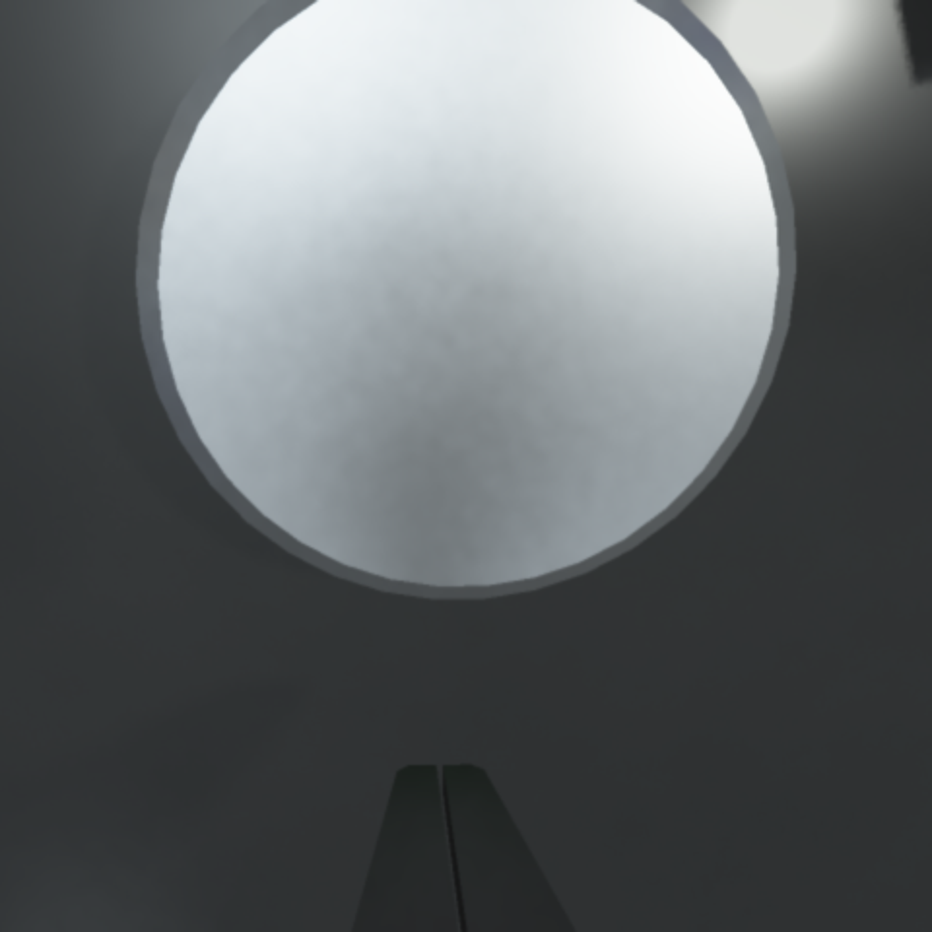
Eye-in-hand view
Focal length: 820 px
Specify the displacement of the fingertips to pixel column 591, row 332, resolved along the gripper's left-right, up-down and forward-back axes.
Right by 1.9 centimeters, up by 5.5 centimeters and forward by 1.4 centimeters

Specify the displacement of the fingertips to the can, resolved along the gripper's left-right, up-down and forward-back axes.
Right by 0.3 centimeters, up by 6.1 centimeters and forward by 1.4 centimeters

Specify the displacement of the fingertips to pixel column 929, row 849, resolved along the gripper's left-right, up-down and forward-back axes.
Right by 10.6 centimeters, down by 5.5 centimeters and forward by 4.9 centimeters

